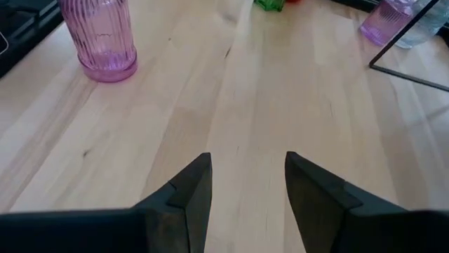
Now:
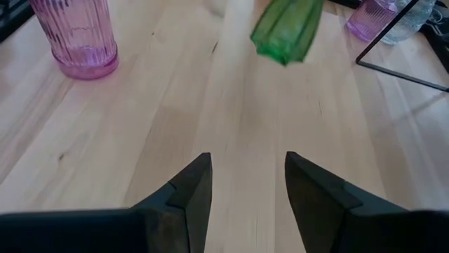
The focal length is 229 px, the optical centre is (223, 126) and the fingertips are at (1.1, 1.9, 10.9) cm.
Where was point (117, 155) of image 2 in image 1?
[135, 154]
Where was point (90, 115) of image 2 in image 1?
[111, 116]
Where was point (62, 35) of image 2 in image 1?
[88, 41]
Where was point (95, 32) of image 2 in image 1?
[118, 39]
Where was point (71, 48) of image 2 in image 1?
[96, 53]
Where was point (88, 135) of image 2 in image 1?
[109, 134]
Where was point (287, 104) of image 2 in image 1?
[298, 107]
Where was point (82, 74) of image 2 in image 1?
[104, 77]
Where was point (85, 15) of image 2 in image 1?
[109, 23]
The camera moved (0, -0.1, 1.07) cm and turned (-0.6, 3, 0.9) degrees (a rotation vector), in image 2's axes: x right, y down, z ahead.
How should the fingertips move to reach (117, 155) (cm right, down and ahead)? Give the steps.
Match in image 1: (135, 154)
Lens distortion: small
Without the rotation = (135, 154) rotated by (0.6, -3, -0.9) degrees = (122, 154)
Shift in x = 122 − 117 = 5 px, too small to triangulate
Estimated depth ≈ 21.5 cm
Right of the camera ≈ -10.1 cm
Down from the camera ≈ 2.8 cm
From the fingertips = (right, down, depth) − fingertips = (-10.1, 2.8, 21.5) − (1.1, 1.9, 10.9) = (-11.2, 0.9, 10.6) cm
Between the fingers? no
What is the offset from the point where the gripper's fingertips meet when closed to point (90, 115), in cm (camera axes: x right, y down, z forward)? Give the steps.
Match in image 1: (111, 116)
Lens distortion: small
Without the rotation = (111, 116) rotated by (0.6, -3, -0.9) degrees = (96, 115)
Shift in x = 96 − 90 = 6 px, too small to triangulate
Estimated depth ≈ 23.1 cm
Right of the camera ≈ -13.6 cm
Down from the camera ≈ -1.1 cm
From the fingertips = (right, down, depth) − fingertips = (-13.6, -1.1, 23.1) − (1.1, 1.9, 10.9) = (-14.7, -3.0, 12.2) cm
Between the fingers? no
